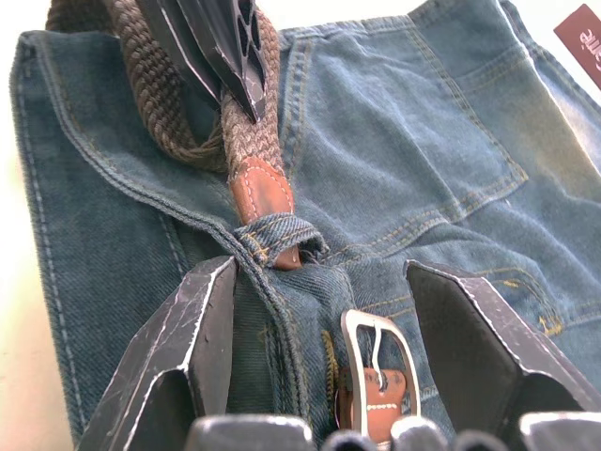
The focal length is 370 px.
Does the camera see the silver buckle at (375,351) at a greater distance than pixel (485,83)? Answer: nope
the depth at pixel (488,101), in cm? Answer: 25.5 cm
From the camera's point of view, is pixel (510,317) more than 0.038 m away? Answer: yep
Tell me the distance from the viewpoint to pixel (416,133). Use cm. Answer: 21.0 cm
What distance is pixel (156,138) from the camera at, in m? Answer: 0.131 m
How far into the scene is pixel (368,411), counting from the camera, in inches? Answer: 4.1 in
